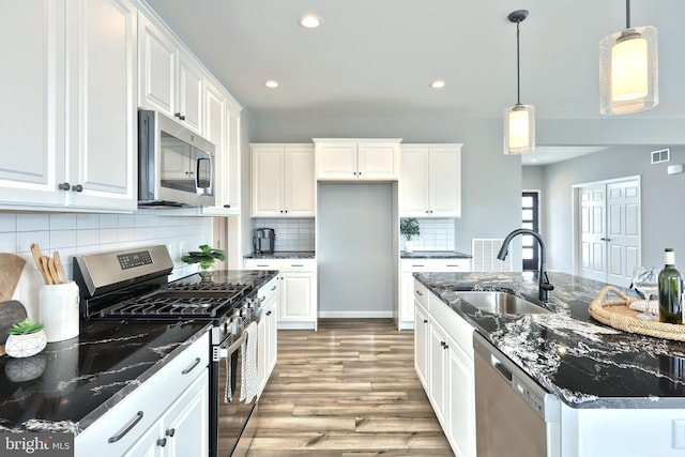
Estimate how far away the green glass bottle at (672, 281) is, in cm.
130.2
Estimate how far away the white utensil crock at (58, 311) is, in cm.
135.4
